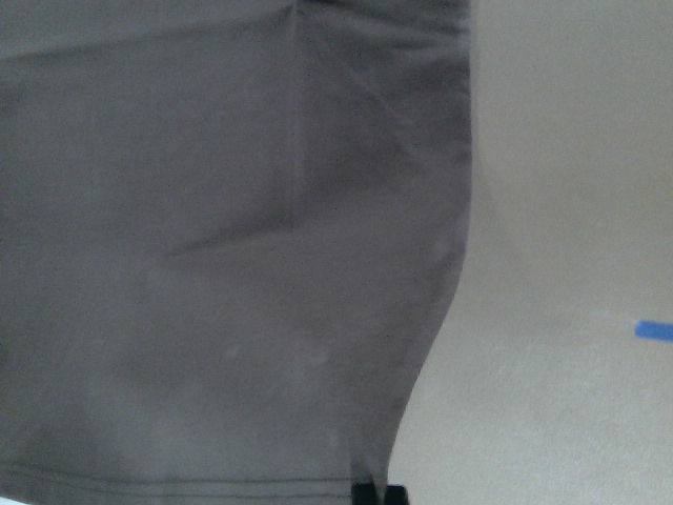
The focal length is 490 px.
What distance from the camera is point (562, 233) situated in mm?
283

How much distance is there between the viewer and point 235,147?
12.98 inches

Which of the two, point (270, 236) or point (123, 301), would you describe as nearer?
point (270, 236)

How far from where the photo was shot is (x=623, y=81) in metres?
0.265

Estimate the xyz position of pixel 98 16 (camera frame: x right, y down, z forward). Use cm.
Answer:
(-17.5, -17.2, 35.5)

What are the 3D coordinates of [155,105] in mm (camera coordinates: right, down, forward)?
(-130, -104, 347)

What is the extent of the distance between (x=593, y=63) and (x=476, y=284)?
140 millimetres

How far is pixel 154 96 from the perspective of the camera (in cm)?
34.7

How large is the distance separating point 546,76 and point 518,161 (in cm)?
4.9

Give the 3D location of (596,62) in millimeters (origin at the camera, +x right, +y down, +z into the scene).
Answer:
(143, -104, 267)

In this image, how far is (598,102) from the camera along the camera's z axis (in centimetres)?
26.9

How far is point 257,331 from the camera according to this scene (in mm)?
311

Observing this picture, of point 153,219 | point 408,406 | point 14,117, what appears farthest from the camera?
point 14,117

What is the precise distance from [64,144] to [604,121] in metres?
0.369

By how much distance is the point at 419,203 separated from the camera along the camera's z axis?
301 mm

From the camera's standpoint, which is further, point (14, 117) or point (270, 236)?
point (14, 117)

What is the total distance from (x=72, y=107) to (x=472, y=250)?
1.020 ft

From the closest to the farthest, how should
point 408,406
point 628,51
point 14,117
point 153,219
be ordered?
1. point 628,51
2. point 408,406
3. point 153,219
4. point 14,117

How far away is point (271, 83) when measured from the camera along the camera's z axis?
12.55 inches

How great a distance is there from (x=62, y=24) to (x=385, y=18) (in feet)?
0.812

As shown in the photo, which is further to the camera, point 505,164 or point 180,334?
point 180,334

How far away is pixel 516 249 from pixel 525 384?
8.3 centimetres

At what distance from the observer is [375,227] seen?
30.5 cm
